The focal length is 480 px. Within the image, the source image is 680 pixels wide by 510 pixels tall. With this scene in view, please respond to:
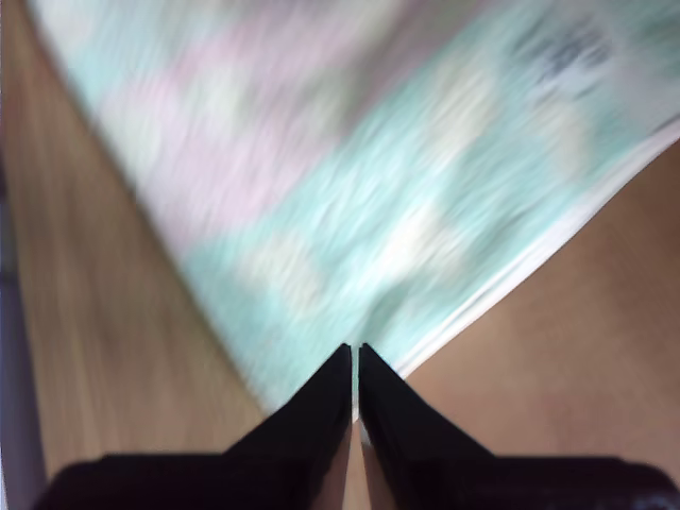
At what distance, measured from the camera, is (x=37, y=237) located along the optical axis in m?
0.20

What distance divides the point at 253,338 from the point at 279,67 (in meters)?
0.12

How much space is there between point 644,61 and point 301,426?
0.19m

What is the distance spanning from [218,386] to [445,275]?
0.307 ft

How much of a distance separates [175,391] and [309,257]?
2.78 inches

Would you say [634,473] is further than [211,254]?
No

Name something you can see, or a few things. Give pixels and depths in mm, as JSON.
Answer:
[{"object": "towel", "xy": [372, 180], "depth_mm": 188}]

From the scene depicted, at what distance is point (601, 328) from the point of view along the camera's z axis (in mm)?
167

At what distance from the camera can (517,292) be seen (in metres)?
0.17

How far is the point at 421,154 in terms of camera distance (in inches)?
7.45

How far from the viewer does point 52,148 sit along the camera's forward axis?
212 millimetres

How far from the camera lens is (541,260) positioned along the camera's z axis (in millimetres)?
175

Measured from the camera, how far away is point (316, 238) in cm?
18.5

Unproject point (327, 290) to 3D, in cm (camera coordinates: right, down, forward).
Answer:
(-0.7, 1.2, 18.1)

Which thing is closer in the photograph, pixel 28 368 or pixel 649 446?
pixel 649 446

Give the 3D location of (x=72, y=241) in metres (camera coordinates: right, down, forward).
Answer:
(-0.114, -0.007, 0.200)

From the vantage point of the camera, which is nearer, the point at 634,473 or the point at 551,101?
the point at 634,473

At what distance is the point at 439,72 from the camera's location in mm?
197
